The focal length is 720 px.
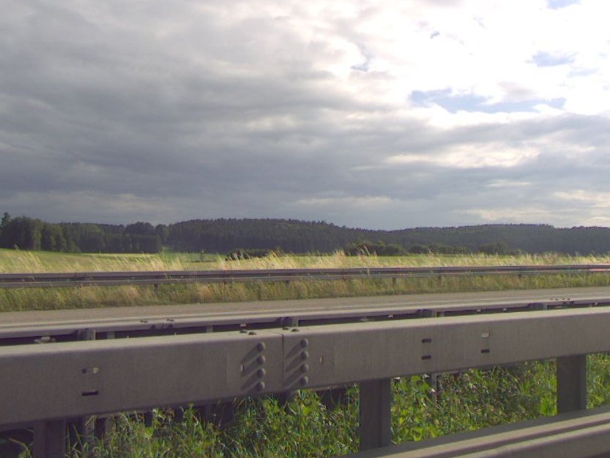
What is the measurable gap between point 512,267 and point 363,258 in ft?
22.6

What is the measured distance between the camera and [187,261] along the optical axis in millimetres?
19134

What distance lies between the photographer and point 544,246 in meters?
28.7

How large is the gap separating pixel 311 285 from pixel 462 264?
653 cm

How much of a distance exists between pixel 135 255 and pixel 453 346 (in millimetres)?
9631

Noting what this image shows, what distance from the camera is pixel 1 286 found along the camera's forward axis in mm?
14878

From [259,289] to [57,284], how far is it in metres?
5.32

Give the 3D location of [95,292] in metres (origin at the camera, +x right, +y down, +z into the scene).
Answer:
(-4.80, 1.39, 15.92)

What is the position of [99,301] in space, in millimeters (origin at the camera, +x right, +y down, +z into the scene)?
(-4597, 1560, 15574)

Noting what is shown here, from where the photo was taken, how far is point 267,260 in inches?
799

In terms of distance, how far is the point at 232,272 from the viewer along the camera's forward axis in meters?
18.5

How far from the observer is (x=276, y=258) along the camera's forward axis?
20771 millimetres

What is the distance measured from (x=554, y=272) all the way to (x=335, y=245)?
30.9ft

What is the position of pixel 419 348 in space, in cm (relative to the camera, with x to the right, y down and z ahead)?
(158, 163, 1047)

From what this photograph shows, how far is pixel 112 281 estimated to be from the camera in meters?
16.7

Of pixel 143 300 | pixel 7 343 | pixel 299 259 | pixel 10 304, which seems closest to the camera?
pixel 7 343

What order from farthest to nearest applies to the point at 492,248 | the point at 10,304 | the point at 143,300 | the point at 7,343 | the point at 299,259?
the point at 492,248 > the point at 299,259 > the point at 143,300 > the point at 10,304 > the point at 7,343

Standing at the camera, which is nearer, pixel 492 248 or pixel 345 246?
pixel 345 246

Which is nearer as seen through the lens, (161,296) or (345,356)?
(345,356)

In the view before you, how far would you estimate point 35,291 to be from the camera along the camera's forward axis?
593 inches

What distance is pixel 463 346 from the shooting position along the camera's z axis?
11166 millimetres

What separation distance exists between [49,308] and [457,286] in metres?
12.8

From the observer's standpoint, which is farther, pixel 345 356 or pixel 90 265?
pixel 90 265
